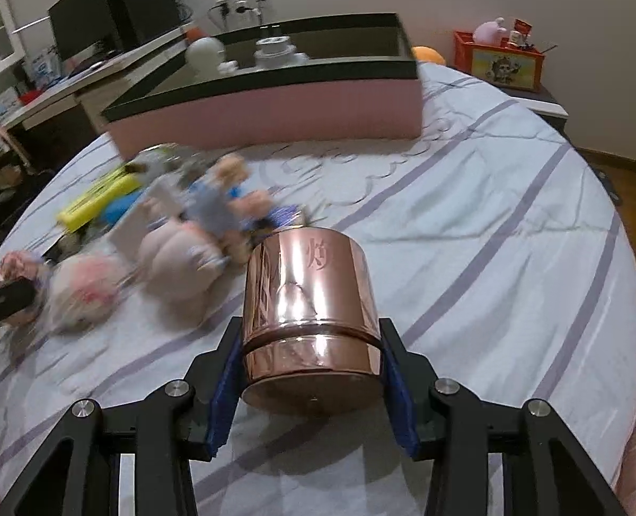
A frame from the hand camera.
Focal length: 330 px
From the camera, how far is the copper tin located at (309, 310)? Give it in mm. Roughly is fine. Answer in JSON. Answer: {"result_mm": 92}
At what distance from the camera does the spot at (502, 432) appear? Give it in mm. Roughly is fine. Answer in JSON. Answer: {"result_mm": 63}
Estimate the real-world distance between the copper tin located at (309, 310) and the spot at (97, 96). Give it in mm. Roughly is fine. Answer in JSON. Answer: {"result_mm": 1283}
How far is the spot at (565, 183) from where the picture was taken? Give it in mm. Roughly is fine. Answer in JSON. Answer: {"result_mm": 163}
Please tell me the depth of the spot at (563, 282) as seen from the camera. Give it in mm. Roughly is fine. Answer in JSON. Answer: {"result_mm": 122}
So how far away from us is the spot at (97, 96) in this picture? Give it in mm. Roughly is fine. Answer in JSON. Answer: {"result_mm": 889}
